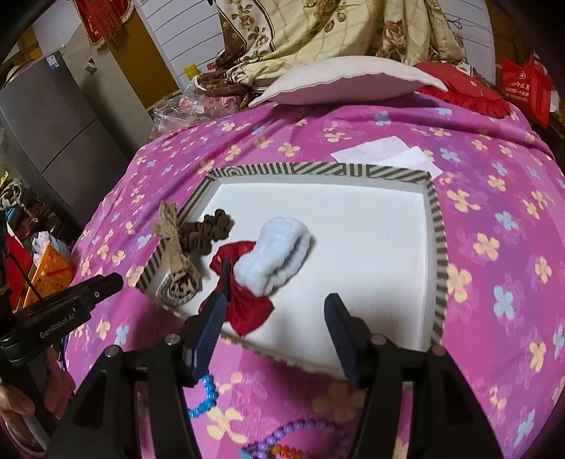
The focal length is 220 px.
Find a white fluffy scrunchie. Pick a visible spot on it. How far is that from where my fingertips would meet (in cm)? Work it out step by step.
Where the fingertips would meet: at (274, 300), depth: about 12.9 cm
White fluffy scrunchie: at (277, 255), depth: about 19.9 cm
Forward = object depth - fingertip depth = 19.9 - 12.9 = 7.0 cm
Right of the fingertips: about 0.3 cm
Down from the fingertips: about -2.3 cm
Straight-line distance = sqrt(forward^2 + right^2 + down^2) = sqrt(7.0^2 + 0.3^2 + (-2.3)^2) = 7.4 cm
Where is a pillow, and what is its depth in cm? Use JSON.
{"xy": [344, 78], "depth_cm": 31.4}
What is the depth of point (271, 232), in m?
0.215
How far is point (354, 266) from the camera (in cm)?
20.6
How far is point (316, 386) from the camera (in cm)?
15.3
